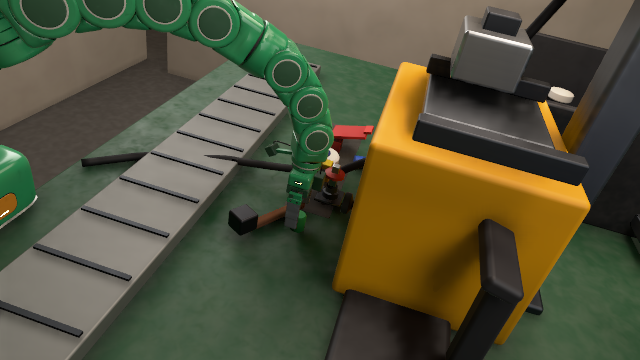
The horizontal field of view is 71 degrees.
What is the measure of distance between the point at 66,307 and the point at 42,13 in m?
0.467

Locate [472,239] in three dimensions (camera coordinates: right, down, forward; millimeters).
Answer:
(264, 103, 785)

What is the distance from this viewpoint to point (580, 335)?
96.2 cm

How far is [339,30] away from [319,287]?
2356mm

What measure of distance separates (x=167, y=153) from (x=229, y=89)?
468 mm

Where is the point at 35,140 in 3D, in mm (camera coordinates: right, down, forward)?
(-1543, -214, 2456)

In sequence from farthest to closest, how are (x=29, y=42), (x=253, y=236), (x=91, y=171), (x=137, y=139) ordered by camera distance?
(x=137, y=139), (x=91, y=171), (x=253, y=236), (x=29, y=42)

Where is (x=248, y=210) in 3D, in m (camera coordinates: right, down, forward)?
(-0.160, 0.068, 1.014)

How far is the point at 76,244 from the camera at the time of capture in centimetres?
87.8

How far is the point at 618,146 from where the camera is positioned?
81.3cm

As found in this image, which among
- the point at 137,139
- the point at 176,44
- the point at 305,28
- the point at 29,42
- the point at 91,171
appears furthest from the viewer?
the point at 176,44

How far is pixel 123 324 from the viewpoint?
79.6 centimetres

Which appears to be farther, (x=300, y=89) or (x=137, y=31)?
(x=137, y=31)

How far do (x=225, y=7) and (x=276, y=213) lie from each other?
511mm

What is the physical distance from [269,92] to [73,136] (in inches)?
60.19

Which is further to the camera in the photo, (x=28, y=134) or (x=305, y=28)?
(x=305, y=28)

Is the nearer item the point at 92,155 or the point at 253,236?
the point at 253,236

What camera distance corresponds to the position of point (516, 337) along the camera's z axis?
92.7cm

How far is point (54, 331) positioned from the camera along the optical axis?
2.367 feet

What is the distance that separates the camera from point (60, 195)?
1041 mm

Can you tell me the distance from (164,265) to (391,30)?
2.388m

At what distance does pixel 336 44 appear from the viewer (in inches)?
118.89

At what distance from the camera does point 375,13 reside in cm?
285.5
